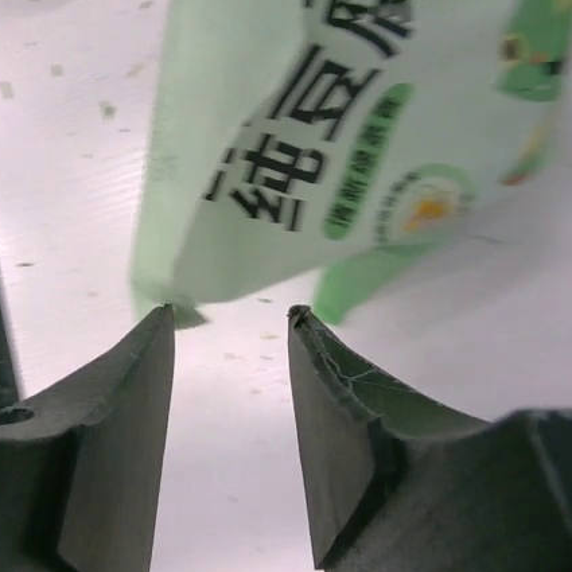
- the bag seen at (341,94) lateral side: right
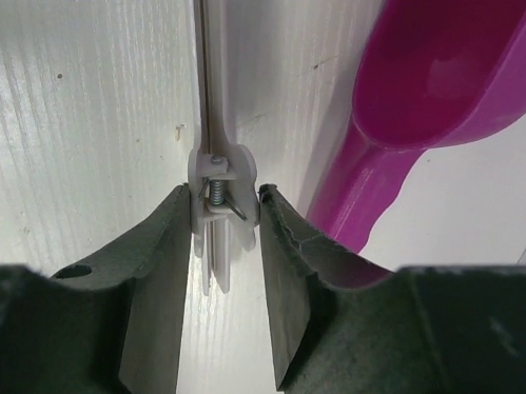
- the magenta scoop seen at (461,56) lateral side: right
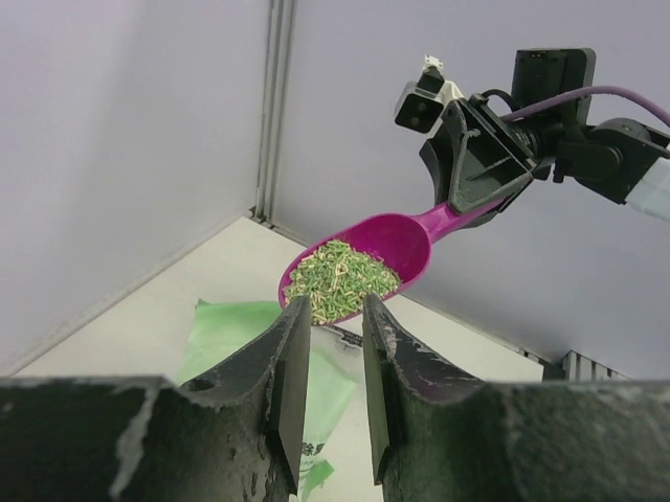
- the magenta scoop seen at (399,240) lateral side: right
